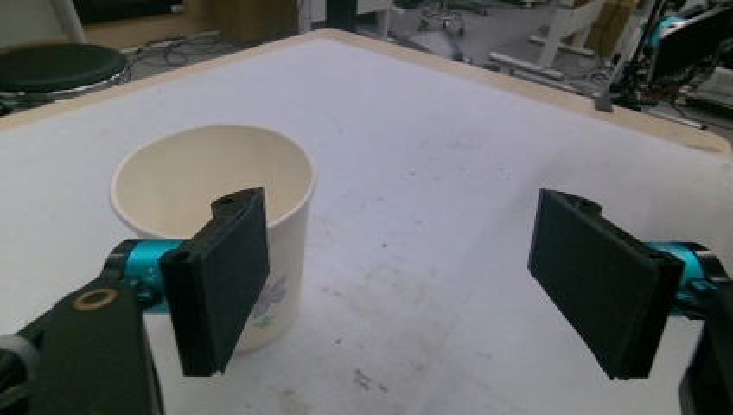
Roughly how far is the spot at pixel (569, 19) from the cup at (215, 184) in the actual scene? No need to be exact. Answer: around 266 cm
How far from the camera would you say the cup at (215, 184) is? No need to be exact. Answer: around 17 cm
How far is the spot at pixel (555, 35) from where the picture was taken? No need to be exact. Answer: around 226 cm
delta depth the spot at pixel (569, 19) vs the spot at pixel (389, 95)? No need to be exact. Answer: around 182 cm
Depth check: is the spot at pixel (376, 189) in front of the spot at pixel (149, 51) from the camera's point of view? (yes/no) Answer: yes
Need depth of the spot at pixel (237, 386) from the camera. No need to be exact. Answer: around 16 cm
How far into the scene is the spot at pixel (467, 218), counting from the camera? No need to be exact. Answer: around 25 cm
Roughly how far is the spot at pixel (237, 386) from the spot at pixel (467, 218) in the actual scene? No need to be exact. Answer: around 17 cm
